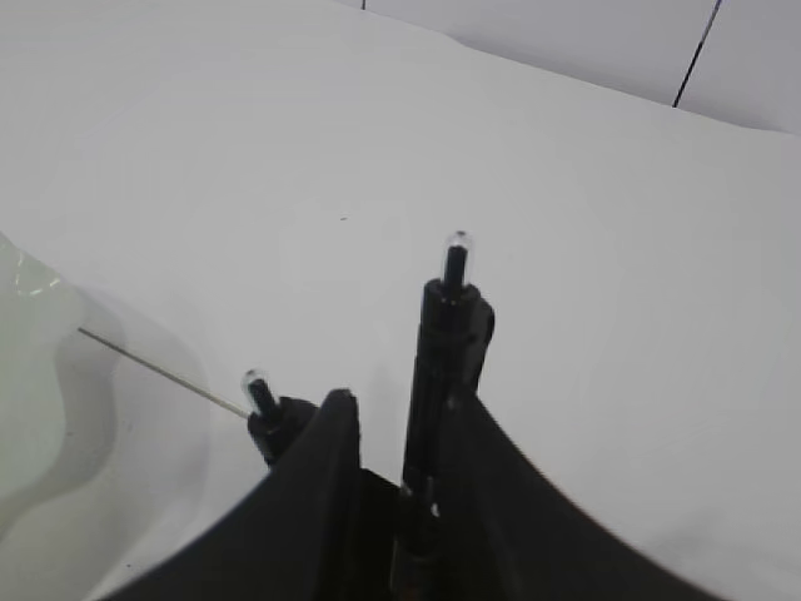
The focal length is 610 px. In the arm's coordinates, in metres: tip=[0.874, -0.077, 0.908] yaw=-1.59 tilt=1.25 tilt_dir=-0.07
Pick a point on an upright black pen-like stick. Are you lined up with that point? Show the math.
Upright black pen-like stick: at (448, 327)
Spot straight below the gripper: (375, 490)
Error right in the image ≈ 0.008 m
Error up in the image ≈ 0.007 m
Image right, in the arm's axes = (cos(yaw), sin(yaw)) = (cos(-1.59), sin(-1.59)) = (-0.019, -1.000)
Image up, in the arm's axes = (-sin(yaw), cos(yaw)) = (1.000, -0.019)
Move = error right · image right + error up · image up = 0.008 · (-0.019, -1.000) + 0.007 · (1.000, -0.019) = (0.007, -0.008) m
New position = tip + move = (0.874, -0.077) + (0.007, -0.008) = (0.881, -0.085) m
Length of the move = √(0.007² + (-0.008)²) = 0.011 m
Lined up (within 0.02 m)? 0.011 < 0.02, so yes
